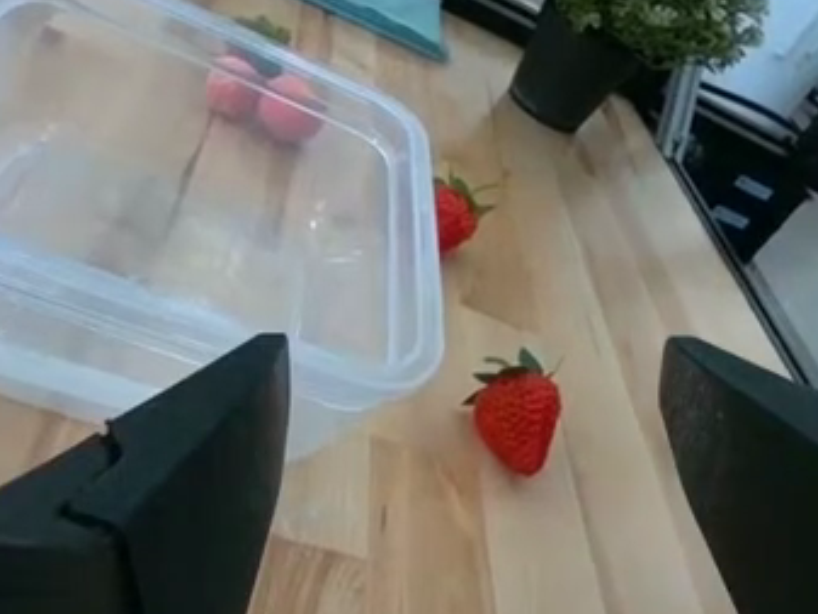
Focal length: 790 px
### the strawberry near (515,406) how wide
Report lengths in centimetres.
3.4cm

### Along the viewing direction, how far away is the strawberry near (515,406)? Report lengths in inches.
11.5in

